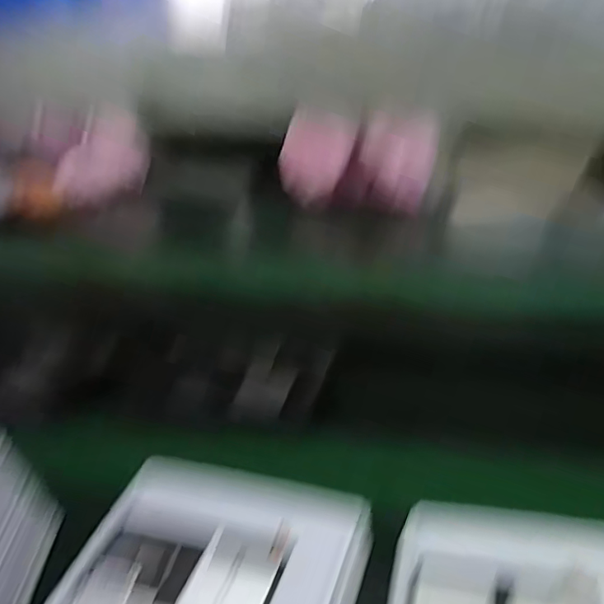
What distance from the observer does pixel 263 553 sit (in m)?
0.488

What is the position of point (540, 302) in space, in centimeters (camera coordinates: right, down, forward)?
(51.7, 0.2, 115.0)

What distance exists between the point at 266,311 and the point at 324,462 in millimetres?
256

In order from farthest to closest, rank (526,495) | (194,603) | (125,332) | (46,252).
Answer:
(46,252) → (526,495) → (125,332) → (194,603)

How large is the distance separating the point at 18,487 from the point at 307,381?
355mm

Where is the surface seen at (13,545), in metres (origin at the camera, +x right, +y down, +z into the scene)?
(-0.271, 0.239, 0.554)

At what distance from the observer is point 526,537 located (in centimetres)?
49.3

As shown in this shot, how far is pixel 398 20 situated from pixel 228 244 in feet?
3.625

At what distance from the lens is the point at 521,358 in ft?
3.725

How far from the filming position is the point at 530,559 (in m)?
0.474

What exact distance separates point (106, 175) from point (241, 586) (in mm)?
1221

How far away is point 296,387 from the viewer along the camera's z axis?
2.542 feet

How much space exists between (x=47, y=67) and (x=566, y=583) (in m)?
1.689

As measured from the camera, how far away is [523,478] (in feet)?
3.446

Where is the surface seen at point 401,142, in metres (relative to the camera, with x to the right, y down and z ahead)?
(0.235, -0.334, 1.306)

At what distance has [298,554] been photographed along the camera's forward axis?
479mm

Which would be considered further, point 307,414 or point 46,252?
point 46,252

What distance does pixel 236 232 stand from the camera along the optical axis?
2.645 m

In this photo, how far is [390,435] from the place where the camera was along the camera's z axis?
76.5 centimetres

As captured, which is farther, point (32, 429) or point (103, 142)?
point (103, 142)

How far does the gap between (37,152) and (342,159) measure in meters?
0.708

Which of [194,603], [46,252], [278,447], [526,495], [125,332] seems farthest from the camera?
[46,252]

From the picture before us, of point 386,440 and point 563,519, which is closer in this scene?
point 563,519
